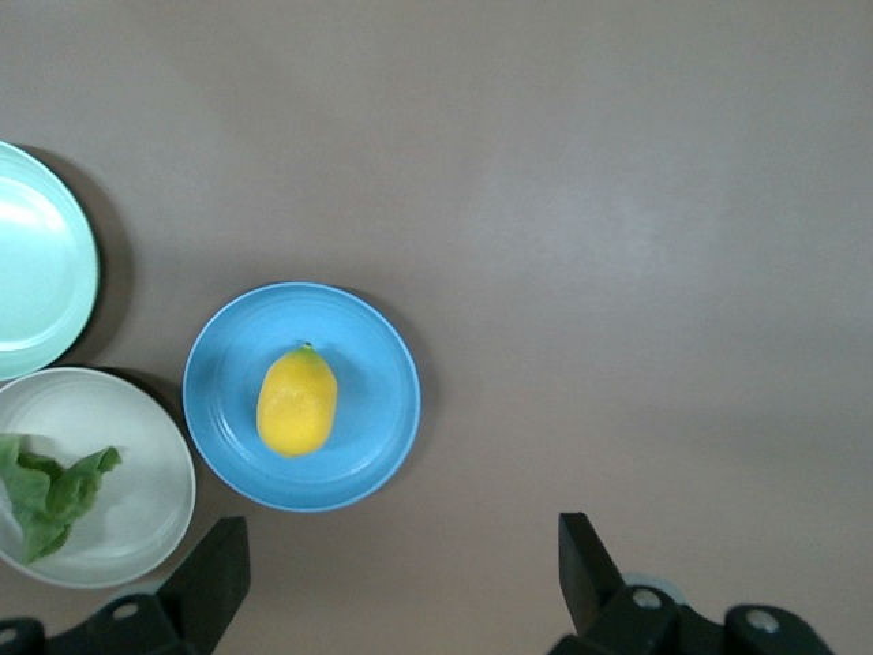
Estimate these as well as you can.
Should the operator aim the camera further left or right to push the lemon out of the frame sooner? right
If I tell the robot to shift its gripper leftward in the camera frame, will that help it reach the lemon? yes
